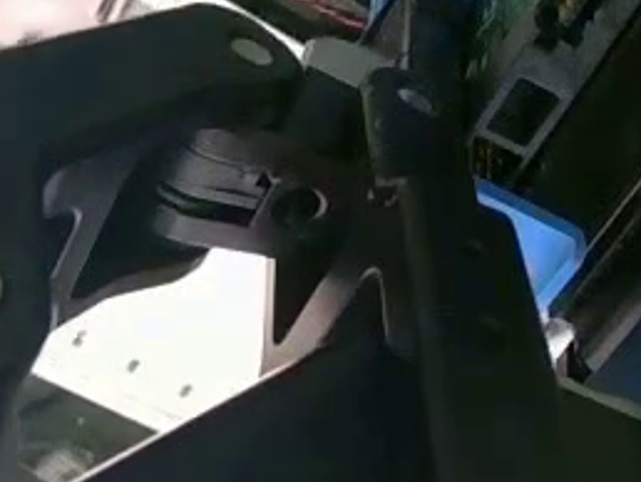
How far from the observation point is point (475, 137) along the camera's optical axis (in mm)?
128

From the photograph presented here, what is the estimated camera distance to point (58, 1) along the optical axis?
0.537 metres

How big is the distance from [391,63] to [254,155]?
0.030m

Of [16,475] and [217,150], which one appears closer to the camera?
[16,475]

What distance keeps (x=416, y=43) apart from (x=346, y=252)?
4.4 centimetres

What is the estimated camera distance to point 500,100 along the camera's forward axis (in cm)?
12.7

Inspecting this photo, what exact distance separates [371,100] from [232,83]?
18mm

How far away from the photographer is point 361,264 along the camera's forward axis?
0.104m

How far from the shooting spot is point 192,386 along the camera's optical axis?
712 millimetres

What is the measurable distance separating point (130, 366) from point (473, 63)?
0.600 meters

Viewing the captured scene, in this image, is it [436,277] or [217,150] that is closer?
[436,277]

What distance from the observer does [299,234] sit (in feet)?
0.385

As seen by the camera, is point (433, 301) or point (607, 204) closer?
point (433, 301)

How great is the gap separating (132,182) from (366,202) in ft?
0.084

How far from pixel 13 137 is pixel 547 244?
0.232ft

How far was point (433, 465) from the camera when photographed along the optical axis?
72 millimetres

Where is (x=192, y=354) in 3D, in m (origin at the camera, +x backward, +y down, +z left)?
(-0.694, 0.075, 0.084)

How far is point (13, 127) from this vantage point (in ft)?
0.293

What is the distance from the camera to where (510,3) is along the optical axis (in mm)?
135

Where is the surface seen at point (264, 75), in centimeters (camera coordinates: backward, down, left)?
(-11.4, -1.9, 0.6)

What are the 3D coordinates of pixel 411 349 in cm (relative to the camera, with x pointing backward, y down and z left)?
(-8.2, 0.9, -0.8)
